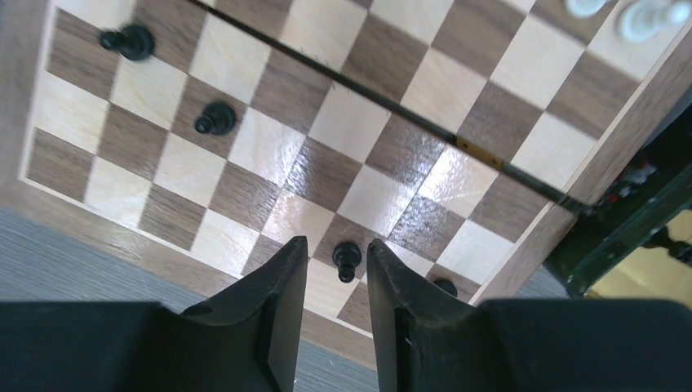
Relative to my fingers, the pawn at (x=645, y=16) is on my right.
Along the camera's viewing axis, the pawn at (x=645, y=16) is 0.140 meters out.
